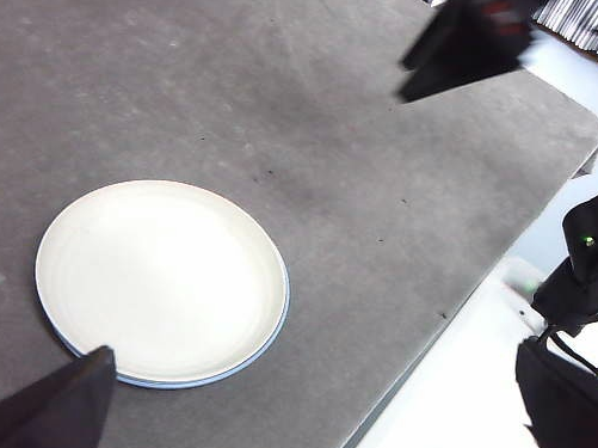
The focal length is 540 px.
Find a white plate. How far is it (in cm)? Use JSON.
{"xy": [159, 271], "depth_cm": 48.3}
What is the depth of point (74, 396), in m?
0.10
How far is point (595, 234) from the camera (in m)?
0.51
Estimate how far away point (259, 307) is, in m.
0.48
